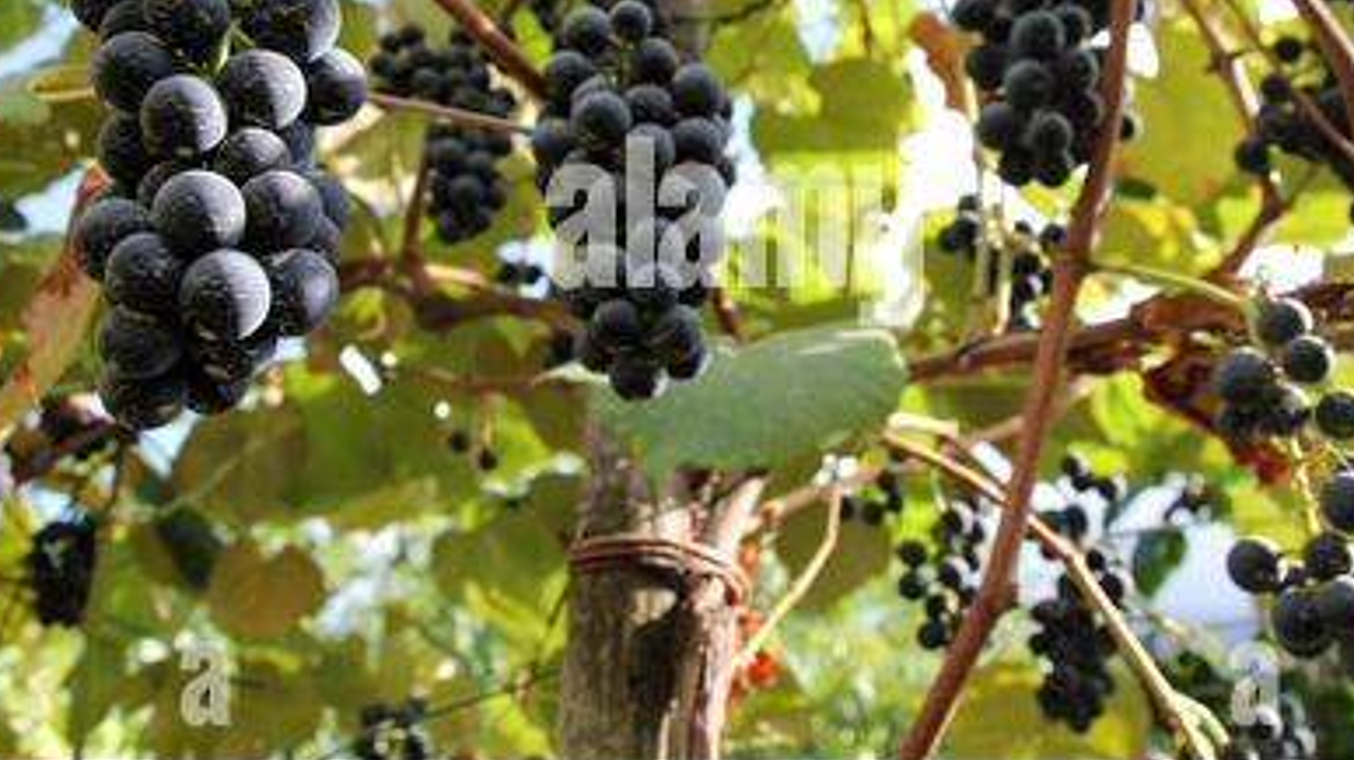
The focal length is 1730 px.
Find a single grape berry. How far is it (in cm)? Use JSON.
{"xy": [292, 15], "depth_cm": 36.5}
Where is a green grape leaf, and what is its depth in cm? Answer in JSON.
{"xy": [774, 390], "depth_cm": 53.9}
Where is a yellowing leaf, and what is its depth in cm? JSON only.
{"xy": [264, 590], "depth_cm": 87.5}
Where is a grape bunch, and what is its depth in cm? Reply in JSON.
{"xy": [211, 120], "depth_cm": 35.0}
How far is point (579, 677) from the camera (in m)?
0.60
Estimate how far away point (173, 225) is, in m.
0.34
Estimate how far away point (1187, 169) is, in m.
0.78
